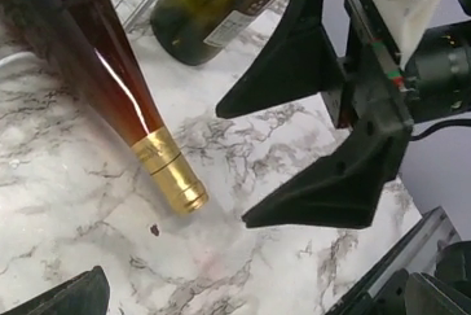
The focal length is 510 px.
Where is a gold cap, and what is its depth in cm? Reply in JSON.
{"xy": [158, 152], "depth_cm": 35.9}
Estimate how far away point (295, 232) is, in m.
0.509
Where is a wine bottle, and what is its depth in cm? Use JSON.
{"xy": [62, 16], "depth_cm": 33.1}
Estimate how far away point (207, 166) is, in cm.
45.5
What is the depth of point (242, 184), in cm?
48.0
